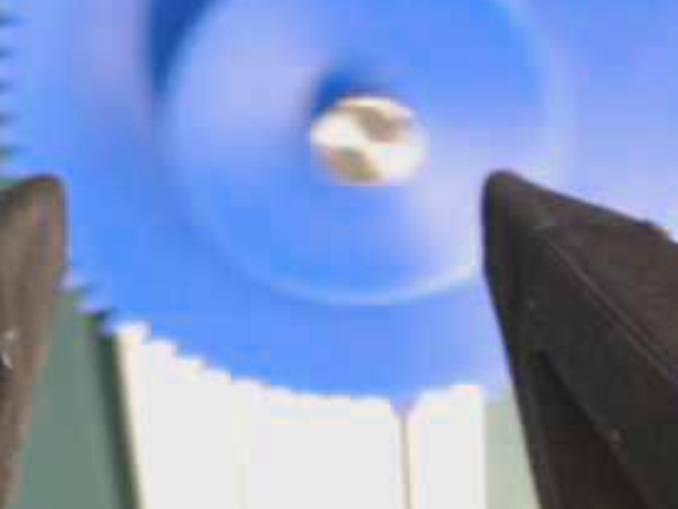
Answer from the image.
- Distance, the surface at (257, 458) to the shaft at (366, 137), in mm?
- 120 mm
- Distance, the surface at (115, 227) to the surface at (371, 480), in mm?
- 107 mm
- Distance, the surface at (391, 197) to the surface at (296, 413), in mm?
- 101 mm
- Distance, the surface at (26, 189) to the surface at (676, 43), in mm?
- 93 mm
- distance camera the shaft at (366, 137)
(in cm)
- 20.1 cm
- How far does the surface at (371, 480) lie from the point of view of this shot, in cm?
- 30.8 cm
